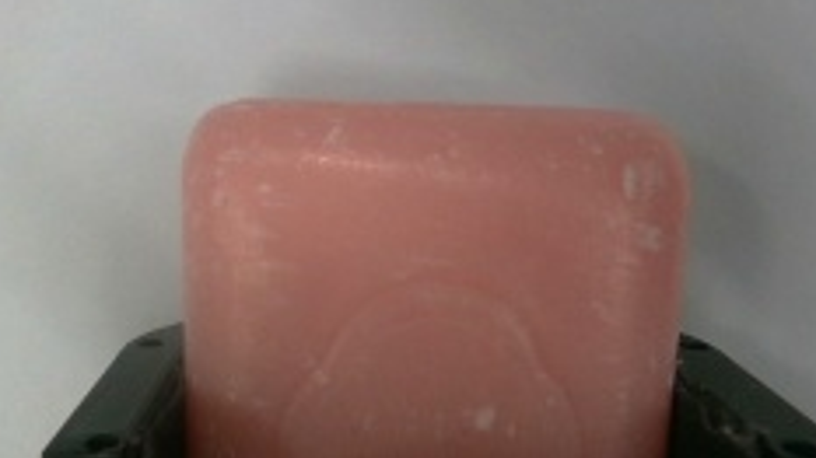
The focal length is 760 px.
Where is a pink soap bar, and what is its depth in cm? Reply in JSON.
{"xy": [436, 246], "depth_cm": 6.6}
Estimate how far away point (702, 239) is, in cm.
10.5
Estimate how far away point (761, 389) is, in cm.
7.6
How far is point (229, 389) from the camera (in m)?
0.070
